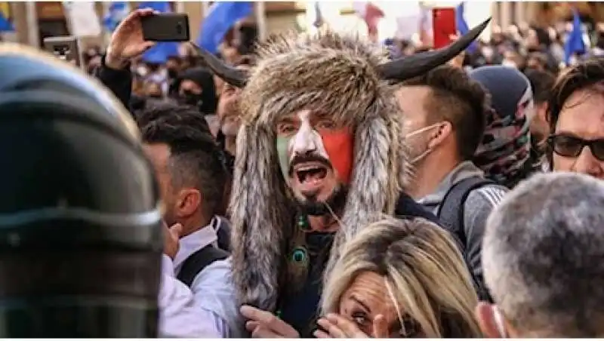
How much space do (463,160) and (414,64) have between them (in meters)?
0.64

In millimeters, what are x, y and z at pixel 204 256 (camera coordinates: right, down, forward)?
(-236, 209, 2631)

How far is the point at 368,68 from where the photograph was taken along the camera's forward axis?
7.82 ft

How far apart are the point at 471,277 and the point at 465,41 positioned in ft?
2.26

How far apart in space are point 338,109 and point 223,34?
13.7ft

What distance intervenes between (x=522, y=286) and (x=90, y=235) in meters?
0.73

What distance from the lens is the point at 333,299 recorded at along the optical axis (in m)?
2.05

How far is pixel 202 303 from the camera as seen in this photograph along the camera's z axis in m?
2.25

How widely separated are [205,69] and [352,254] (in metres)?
4.68

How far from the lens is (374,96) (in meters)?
2.35

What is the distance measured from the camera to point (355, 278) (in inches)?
79.5

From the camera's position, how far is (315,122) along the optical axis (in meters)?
2.30

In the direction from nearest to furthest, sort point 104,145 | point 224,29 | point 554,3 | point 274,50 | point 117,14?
point 104,145
point 274,50
point 224,29
point 117,14
point 554,3

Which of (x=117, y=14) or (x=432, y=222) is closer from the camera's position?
(x=432, y=222)

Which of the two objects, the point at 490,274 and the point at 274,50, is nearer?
the point at 490,274

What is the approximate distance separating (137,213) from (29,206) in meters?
0.08

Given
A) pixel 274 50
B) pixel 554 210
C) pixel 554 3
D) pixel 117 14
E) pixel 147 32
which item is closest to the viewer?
pixel 554 210

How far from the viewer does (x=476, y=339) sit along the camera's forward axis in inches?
58.2

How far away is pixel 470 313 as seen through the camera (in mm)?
1912

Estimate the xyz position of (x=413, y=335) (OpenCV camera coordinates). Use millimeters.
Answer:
(196, 290, 1912)

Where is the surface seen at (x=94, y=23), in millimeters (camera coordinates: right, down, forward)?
(-1294, -922, 6797)

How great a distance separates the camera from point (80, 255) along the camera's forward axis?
69cm
